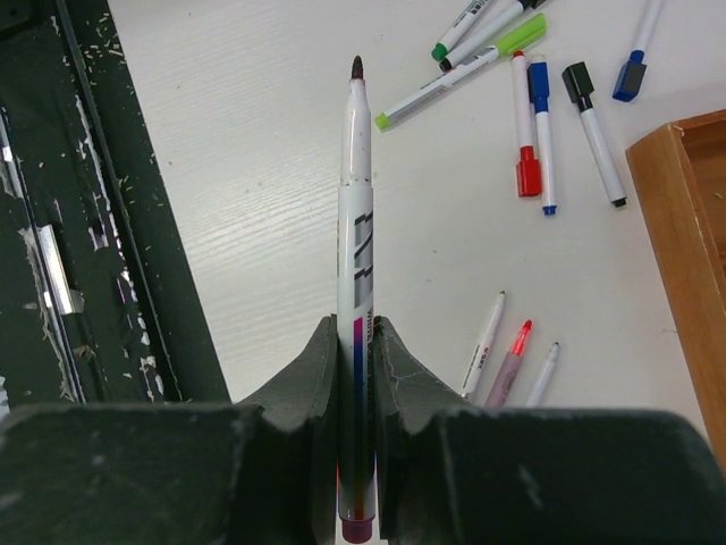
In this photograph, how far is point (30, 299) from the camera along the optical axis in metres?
0.322

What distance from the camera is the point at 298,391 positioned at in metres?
0.085

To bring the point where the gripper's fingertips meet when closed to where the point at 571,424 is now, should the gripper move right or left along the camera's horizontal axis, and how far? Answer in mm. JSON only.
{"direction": "right", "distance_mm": 18}

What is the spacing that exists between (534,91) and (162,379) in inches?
13.06

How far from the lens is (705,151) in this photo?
299 mm

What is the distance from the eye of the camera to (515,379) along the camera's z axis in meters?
0.299

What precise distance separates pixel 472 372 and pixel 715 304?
146 millimetres

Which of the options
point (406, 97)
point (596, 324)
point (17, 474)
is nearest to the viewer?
point (17, 474)

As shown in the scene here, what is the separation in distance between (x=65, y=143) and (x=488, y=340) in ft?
1.129

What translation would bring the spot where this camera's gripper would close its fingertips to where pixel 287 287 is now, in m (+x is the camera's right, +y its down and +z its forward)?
(-0.052, -0.007, 0.166)

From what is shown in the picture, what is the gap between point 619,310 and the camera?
0.299 m

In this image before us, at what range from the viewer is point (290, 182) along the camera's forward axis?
32.1 cm

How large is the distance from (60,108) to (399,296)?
295mm

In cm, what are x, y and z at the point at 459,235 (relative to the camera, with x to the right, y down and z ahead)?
(6.8, -2.7, 31.0)

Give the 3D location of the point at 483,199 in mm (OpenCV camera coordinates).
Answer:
(85, -52, 311)

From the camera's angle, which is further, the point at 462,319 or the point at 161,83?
the point at 161,83

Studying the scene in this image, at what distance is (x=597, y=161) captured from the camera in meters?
0.306

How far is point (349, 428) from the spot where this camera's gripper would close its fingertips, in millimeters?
41

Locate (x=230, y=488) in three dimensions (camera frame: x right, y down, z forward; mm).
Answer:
(-10, 17, 34)

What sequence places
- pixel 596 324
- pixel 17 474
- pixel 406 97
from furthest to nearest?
1. pixel 406 97
2. pixel 596 324
3. pixel 17 474

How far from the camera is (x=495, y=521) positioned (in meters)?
0.032

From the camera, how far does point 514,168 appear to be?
31.1 cm

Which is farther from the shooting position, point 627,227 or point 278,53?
point 278,53

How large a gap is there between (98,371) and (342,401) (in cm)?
27.6

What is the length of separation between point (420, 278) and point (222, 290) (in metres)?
0.141

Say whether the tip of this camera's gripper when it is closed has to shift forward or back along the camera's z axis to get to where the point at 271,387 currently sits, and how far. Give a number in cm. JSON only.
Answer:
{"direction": "back", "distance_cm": 6.2}

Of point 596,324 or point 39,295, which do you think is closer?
point 596,324
